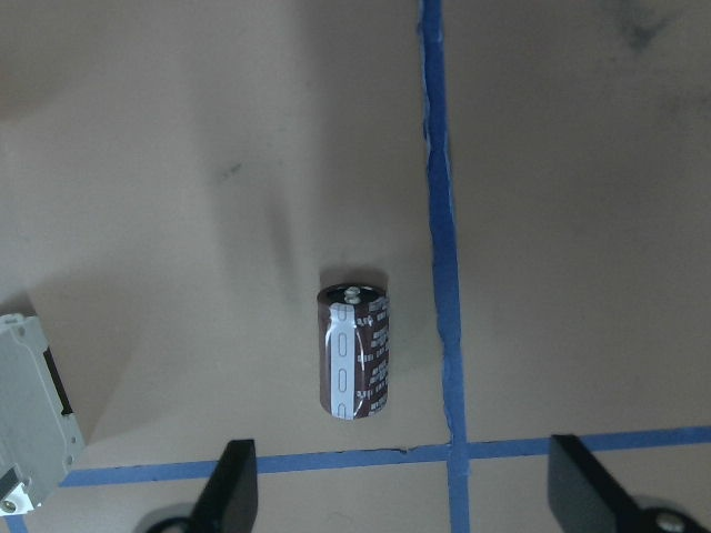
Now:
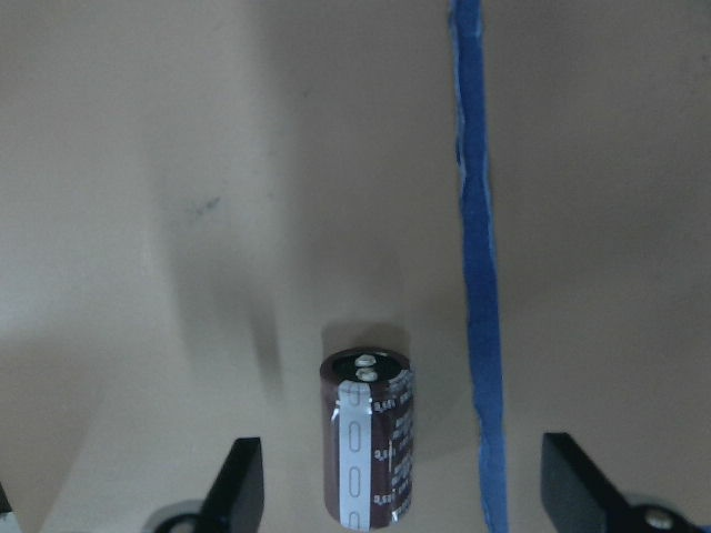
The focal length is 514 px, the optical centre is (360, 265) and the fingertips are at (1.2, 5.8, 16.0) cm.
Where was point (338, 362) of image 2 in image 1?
[331, 292]
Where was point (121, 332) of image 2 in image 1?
[164, 268]
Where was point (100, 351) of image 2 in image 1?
[147, 283]
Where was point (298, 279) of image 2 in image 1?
[301, 228]
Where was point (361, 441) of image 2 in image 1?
[347, 348]
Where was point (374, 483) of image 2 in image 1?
[357, 381]
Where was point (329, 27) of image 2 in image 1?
[327, 32]
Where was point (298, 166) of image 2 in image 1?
[301, 139]
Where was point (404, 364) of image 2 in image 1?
[382, 294]
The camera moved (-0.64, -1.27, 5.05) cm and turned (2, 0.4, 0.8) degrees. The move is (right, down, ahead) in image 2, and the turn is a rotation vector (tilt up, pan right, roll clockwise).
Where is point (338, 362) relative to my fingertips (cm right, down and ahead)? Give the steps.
Match in image 1: (331, 292)
Lens distortion: small
Without the rotation = (331, 292) rotated by (-2, -0.4, -0.8) degrees = (328, 310)
Parallax in y = 310 − 362 = -52 px
Pixels from centre = 310 − 265 = 45 px
Depth = (focal length × move down − pixels from centre × move ahead) / parallax = (514 × (-1.27) − 45 × 5.05) / (-52) = (-652.78 − 227.25) / (-52) = -880.03 / (-52) = 16.9 cm
Right of the camera = (x − centre x) × depth / focal length = (338 − 360) × 16.9 / 514 = -0.7 cm
Down from the camera = (y − centre y) × depth / focal length = (362 − 265) × 16.9 / 514 = 3.2 cm
Offset = (right, down, depth) − fingertips = (-0.7, 3.2, 16.9) − (1.2, 5.8, 16.0) = (-1.9, -2.6, 0.9) cm
Between the fingers? no
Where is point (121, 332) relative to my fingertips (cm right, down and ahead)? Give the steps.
Match in image 1: (164, 268)
Lens distortion: small
Without the rotation = (164, 268) rotated by (-2, -0.4, -0.8) degrees = (160, 289)
Parallax in y = 289 − 332 = -43 px
Pixels from centre = 289 − 265 = 24 px
Depth = (focal length × move down − pixels from centre × move ahead) / parallax = (514 × (-1.27) − 24 × 5.05) / (-43) = (-652.78 − 121.2) / (-43) = -773.98 / (-43) = 18.0 cm
Right of the camera = (x − centre x) × depth / focal length = (121 − 360) × 18.0 / 514 = -8.4 cm
Down from the camera = (y − centre y) × depth / focal length = (332 − 265) × 18.0 / 514 = 2.3 cm
Offset = (right, down, depth) − fingertips = (-8.4, 2.3, 18.0) − (1.2, 5.8, 16.0) = (-9.6, -3.5, 2.0) cm
Between the fingers? no
